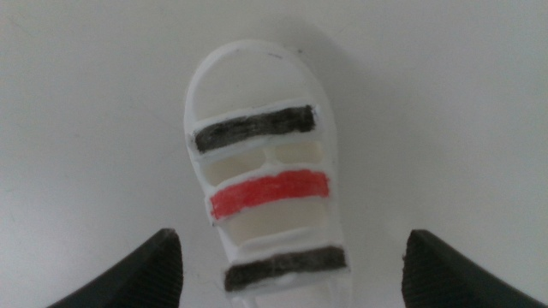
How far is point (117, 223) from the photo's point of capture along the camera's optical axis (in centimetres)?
16.8

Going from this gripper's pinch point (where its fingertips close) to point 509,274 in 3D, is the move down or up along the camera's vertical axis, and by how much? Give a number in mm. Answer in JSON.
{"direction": "down", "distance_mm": 22}

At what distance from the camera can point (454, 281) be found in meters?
0.090

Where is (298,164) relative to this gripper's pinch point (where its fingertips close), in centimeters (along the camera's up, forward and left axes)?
(2.9, 0.5, -0.2)

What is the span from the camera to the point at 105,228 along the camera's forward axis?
16.8 cm

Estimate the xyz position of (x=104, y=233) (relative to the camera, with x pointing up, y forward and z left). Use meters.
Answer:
(-0.034, 0.169, 0.071)

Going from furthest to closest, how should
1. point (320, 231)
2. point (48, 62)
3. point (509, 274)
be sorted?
point (509, 274) → point (48, 62) → point (320, 231)

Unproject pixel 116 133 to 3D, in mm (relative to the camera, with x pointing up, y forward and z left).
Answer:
(9, 158, 62)

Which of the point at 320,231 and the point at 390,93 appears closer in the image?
the point at 320,231

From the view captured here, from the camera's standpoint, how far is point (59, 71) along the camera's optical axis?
0.152 m

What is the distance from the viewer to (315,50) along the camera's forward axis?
0.497 ft

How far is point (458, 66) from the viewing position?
0.507 feet

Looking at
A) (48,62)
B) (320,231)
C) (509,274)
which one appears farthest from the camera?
(509,274)

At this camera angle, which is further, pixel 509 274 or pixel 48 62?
pixel 509 274

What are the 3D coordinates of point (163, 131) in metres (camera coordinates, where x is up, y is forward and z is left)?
(0.010, 0.159, 0.043)

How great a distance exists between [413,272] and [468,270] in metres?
0.023

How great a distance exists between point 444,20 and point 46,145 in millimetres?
166

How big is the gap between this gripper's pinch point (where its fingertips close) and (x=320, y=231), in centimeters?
1.3

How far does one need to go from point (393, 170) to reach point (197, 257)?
0.093 m

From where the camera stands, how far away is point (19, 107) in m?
0.155

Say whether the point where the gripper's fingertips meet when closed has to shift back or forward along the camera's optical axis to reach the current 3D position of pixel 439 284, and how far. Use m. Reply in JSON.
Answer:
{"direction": "back", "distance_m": 0.022}

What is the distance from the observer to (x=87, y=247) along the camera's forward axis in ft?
0.558

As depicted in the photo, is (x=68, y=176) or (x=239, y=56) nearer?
(x=239, y=56)

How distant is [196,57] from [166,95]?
1.9 cm

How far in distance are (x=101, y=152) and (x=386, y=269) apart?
134 millimetres

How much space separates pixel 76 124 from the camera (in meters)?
0.157
